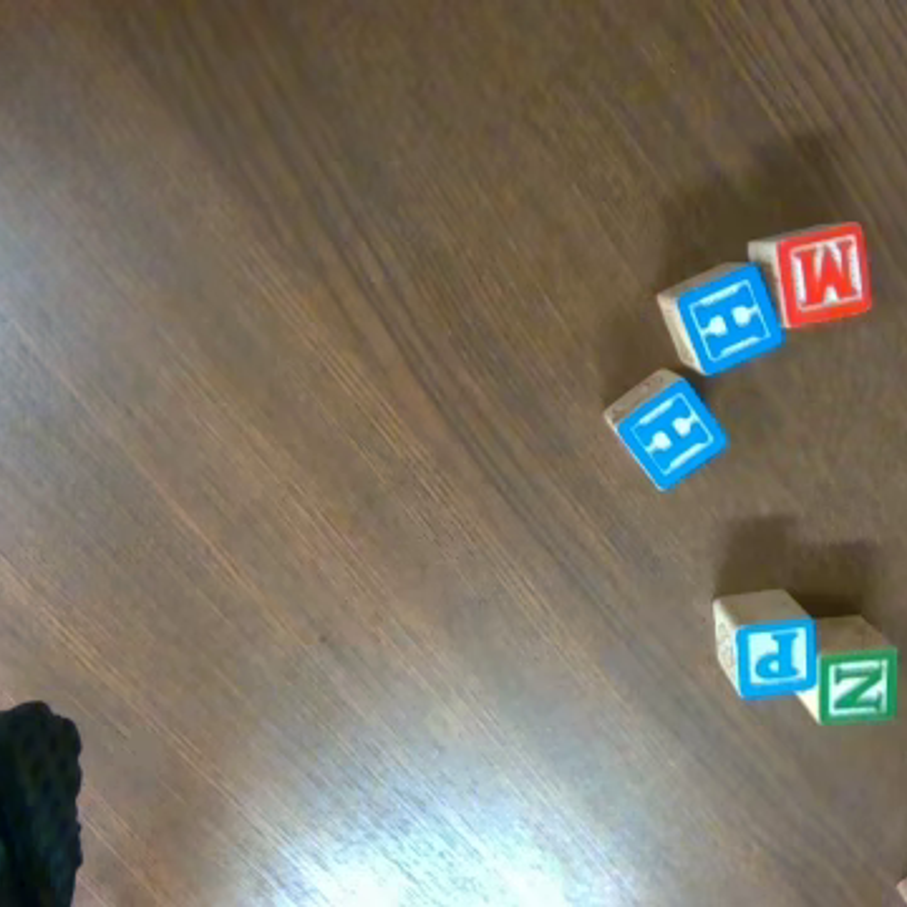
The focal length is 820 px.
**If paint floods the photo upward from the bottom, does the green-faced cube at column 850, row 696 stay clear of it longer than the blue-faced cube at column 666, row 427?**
no

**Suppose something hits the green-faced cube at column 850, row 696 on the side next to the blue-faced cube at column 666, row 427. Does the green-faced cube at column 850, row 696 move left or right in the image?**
right

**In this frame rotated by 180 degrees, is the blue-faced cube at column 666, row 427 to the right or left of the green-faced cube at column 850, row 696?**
right

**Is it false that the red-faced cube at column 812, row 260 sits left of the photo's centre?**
yes

